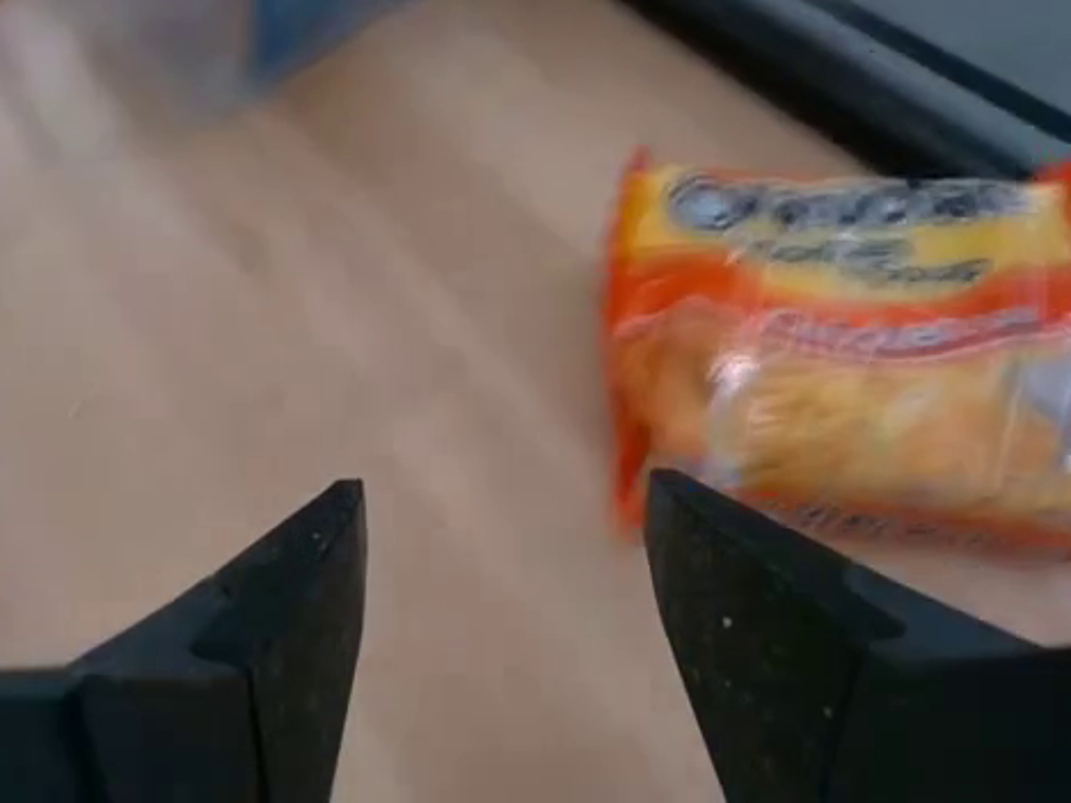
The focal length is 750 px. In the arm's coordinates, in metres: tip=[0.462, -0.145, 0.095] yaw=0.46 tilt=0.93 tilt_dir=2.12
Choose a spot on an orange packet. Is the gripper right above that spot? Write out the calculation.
Orange packet: at (877, 360)
Going straight down, the gripper lands at: (516, 667)
Offset right in the image ~ 0.095 m
Offset up in the image ~ 0.065 m
Image right, in the arm's axes = (cos(yaw), sin(yaw)) = (cos(0.46), sin(0.46)) = (0.896, 0.444)
Image up, in the arm's axes = (-sin(yaw), cos(yaw)) = (-0.444, 0.896)
Move = offset right * image right + offset up * image up = 0.095 * (0.896, 0.444) + 0.065 * (-0.444, 0.896) = (0.056, 0.100) m
Goal = tip + move = (0.462, -0.145) + (0.056, 0.100) = (0.518, -0.045) m
Distance to move = sqrt(0.056**2 + 0.100**2) = 0.115 m
Lined up (within 0.02 m)? 0.115 >= 0.02, so no
